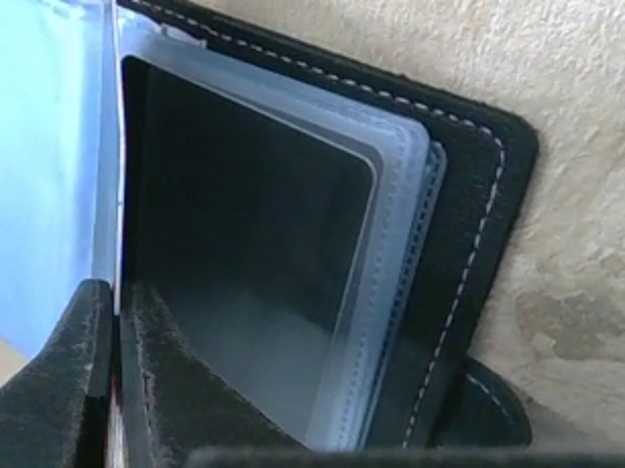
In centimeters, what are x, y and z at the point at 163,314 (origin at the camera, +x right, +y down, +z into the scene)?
(-2.1, 1.1, 12.4)

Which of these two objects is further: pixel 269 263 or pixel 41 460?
pixel 269 263

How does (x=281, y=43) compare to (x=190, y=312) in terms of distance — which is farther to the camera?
(x=190, y=312)

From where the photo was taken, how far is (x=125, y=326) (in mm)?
120

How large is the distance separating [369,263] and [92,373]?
0.194 ft

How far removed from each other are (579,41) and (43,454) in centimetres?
9.0

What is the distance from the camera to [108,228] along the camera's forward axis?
0.18 meters

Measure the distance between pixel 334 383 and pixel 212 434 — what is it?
0.252ft

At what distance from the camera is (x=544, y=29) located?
0.13m

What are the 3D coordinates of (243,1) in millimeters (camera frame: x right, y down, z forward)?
(-12, -41, 154)

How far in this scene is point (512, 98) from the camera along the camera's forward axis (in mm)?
135

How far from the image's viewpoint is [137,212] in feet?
0.56

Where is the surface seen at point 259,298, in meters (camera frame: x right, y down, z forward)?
(-0.010, 0.011, 0.161)

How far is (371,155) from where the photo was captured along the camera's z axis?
0.457ft

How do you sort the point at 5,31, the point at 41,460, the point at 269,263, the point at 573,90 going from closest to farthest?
the point at 41,460 < the point at 573,90 < the point at 269,263 < the point at 5,31

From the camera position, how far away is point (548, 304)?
143 mm

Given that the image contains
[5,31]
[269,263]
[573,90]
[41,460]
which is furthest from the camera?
[5,31]

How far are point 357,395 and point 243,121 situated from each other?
2.02 inches

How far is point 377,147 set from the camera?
5.46 inches

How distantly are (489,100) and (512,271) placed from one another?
0.088 ft

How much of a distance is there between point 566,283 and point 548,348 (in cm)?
1.2

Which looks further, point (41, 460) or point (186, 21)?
point (186, 21)

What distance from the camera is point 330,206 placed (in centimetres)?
14.6
